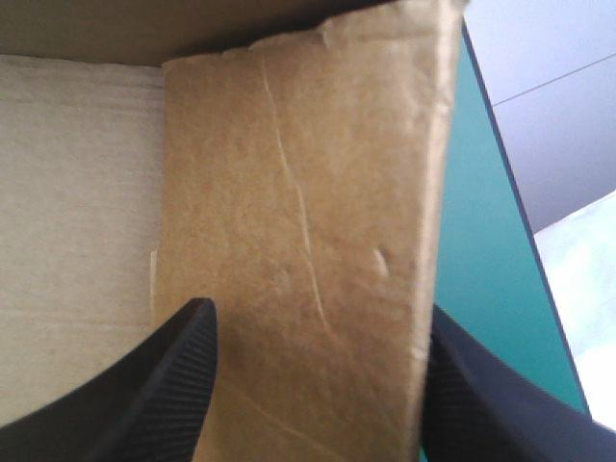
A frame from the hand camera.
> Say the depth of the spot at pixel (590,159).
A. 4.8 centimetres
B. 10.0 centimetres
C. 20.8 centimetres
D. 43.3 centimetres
C
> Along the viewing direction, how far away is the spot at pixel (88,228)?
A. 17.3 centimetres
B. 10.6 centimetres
A
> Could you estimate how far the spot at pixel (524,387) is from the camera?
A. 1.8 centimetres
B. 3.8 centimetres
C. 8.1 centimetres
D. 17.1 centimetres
C
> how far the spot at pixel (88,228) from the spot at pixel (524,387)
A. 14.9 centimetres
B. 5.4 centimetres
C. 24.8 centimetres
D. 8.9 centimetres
A
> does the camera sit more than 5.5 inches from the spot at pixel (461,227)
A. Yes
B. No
A
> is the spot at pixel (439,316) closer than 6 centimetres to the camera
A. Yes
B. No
B
